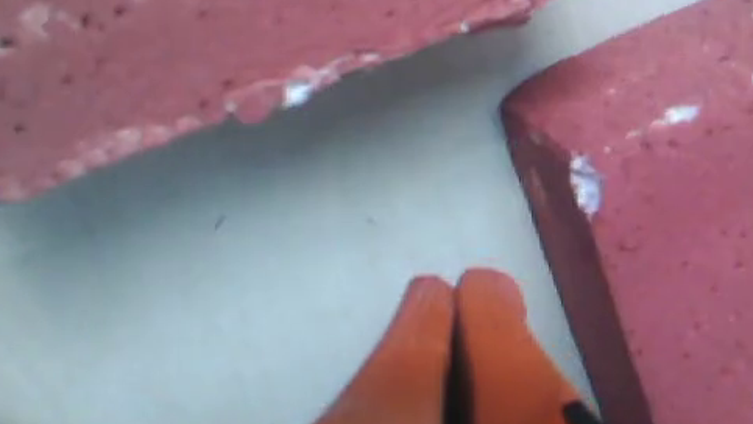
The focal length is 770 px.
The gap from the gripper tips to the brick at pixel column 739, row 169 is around 56 millimeters.
